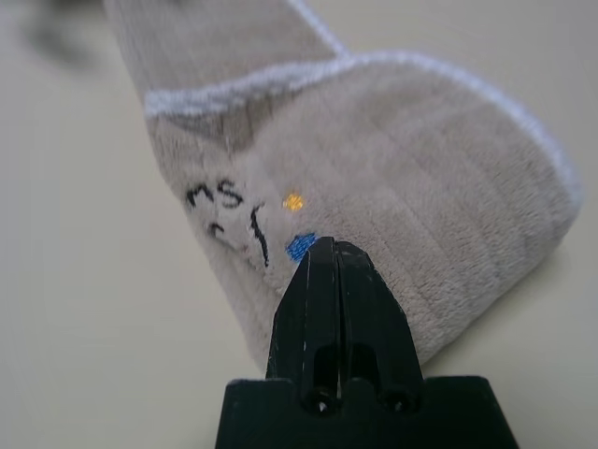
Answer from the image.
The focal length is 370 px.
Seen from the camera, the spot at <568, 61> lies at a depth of 239 mm.
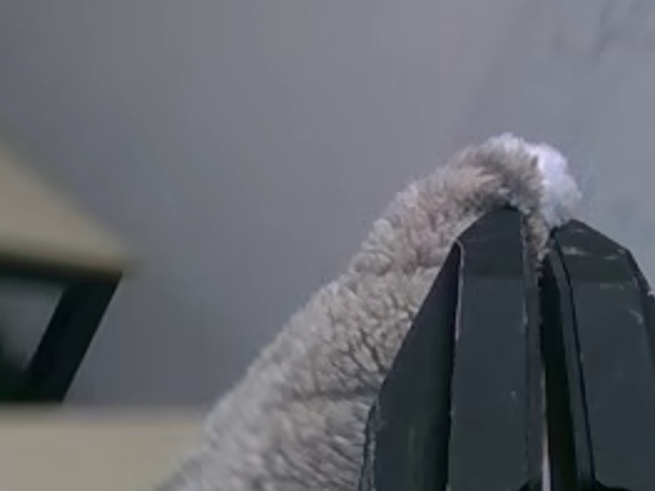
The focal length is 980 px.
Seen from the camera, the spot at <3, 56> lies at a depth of 1785 mm.
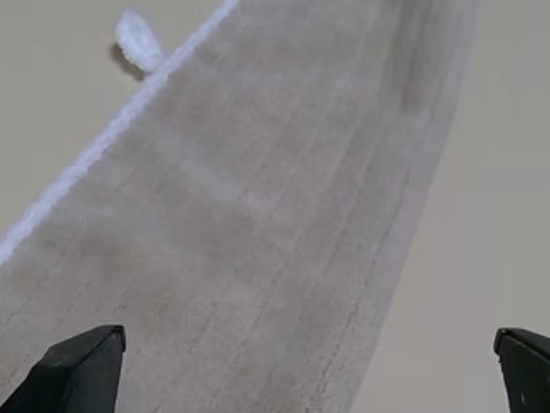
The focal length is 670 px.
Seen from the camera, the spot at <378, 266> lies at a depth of 214 mm.
